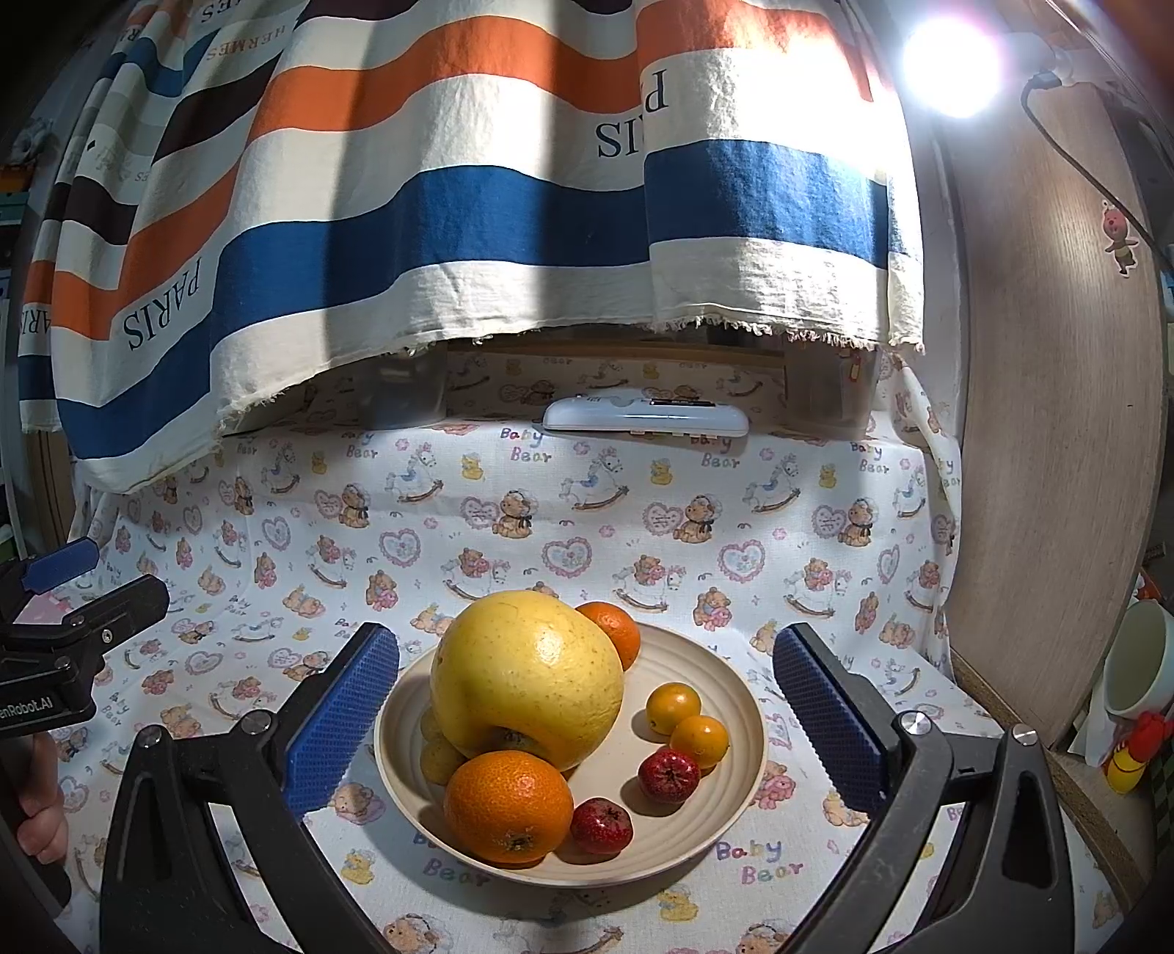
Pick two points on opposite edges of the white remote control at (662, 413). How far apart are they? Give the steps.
Real size ≈ 13.5 cm
Edge pixels: (547, 407), (746, 419)
Size in the image = sqrt((746 - 547)^2 + (419 - 407)^2) = 199 px
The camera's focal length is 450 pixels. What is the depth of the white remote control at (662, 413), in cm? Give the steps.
Distance from the camera = focal length * real size / size in the image = 450 * 13.5 / 199 = 30.5 cm
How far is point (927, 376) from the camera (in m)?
0.299
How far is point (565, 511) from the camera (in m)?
0.318
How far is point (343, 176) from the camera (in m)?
0.225
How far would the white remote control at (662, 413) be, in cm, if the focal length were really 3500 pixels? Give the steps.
Distance from the camera = focal length * real size / size in the image = 3500 * 13.5 / 199 = 237.4 cm
